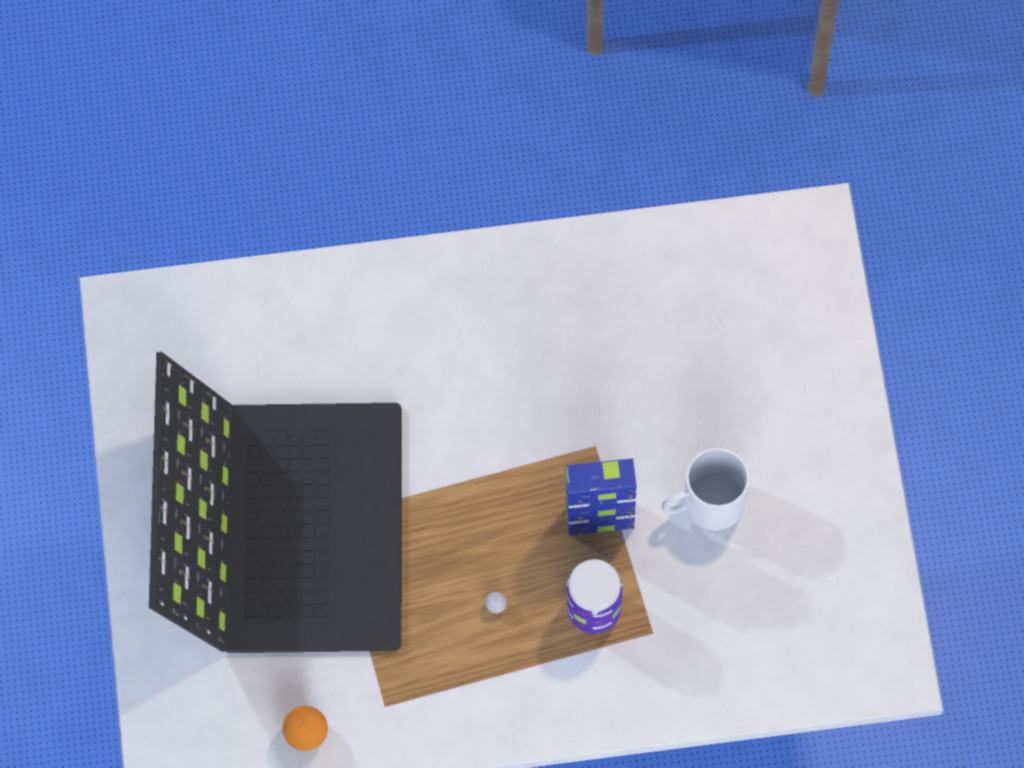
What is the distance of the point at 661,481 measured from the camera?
4659 millimetres

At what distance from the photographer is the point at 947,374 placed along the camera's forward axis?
5.534 meters

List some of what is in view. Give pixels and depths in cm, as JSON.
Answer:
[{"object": "jar", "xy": [594, 596], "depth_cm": 448.4}, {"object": "box", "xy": [600, 496], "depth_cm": 449.2}]

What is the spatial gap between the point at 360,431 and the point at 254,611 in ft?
0.961

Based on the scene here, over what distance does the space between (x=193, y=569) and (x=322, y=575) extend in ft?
0.632

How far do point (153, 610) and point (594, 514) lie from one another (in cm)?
60.8

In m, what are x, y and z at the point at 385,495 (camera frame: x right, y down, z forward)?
(-0.173, 0.152, 4.644)

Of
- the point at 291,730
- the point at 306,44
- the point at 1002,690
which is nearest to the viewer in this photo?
the point at 291,730

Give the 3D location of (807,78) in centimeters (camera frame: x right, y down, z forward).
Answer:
(49.7, -51.4, 572.8)

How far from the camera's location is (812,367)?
471.5 cm

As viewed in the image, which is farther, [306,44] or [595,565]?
[306,44]

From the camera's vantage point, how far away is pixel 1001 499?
5.456 meters

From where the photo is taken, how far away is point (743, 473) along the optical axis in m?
4.586

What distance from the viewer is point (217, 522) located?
4.596 metres

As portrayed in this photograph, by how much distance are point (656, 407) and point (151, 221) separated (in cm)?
128.1

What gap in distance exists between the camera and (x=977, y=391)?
552.3cm

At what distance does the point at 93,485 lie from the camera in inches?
216.05

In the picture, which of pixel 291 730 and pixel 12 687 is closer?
pixel 291 730
